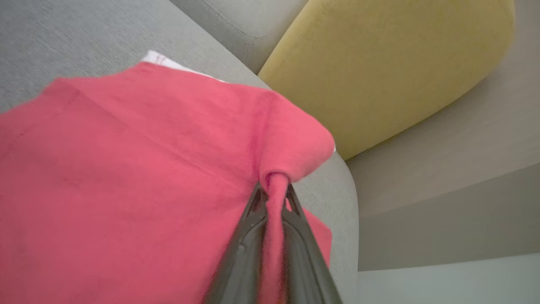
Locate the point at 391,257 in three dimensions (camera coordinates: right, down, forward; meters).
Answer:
(0.275, 0.202, 0.466)

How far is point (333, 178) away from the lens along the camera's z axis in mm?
372

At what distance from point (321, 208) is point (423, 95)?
27.0 cm

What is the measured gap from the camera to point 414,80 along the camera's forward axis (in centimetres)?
33.8

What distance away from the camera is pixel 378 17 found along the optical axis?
29.7cm

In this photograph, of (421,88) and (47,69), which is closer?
(47,69)

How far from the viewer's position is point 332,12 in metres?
0.32

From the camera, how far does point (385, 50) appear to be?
1.050 ft

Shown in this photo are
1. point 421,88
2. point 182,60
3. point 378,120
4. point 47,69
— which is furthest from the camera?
point 378,120

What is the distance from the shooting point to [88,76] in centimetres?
16.9

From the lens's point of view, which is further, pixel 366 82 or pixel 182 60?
pixel 366 82

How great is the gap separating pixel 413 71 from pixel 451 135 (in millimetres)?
142

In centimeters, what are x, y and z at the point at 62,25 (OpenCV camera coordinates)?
(-18.6, -12.8, 17.3)

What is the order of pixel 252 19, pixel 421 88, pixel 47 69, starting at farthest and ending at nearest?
1. pixel 252 19
2. pixel 421 88
3. pixel 47 69

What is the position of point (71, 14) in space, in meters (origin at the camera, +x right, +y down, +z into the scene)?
(-0.188, -0.145, 0.183)

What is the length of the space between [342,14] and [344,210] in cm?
31.1

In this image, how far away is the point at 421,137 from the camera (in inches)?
16.31

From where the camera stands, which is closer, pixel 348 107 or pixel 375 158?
pixel 348 107

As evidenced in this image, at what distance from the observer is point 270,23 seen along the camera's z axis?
1.719ft

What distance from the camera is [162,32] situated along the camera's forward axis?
0.823 ft

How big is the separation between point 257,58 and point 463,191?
0.47 meters

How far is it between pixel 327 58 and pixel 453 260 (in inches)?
18.93

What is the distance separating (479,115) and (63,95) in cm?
55.2
